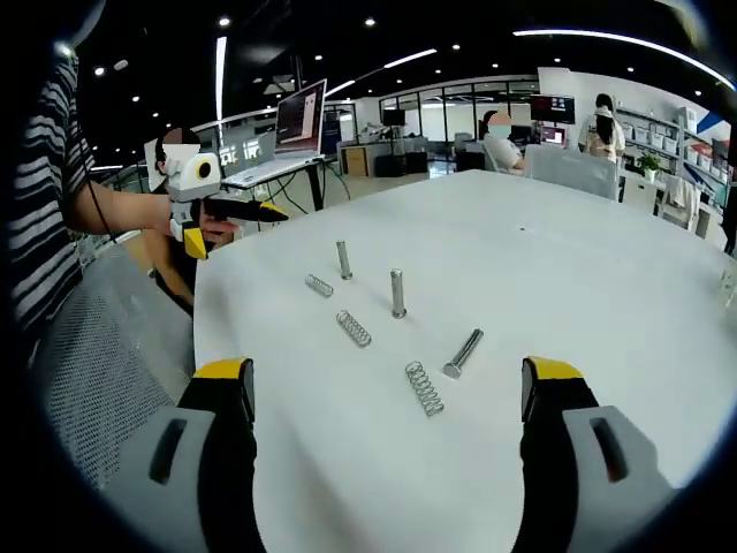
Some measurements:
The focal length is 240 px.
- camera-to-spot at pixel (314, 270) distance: 41.8 cm
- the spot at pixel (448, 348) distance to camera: 23.7 cm
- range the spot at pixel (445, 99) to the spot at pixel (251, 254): 593.2 cm
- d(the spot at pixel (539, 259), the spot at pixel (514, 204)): 40.7 cm
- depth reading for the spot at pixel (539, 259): 38.1 cm
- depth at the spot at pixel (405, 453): 14.3 cm
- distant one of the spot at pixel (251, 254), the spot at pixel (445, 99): the spot at pixel (445, 99)
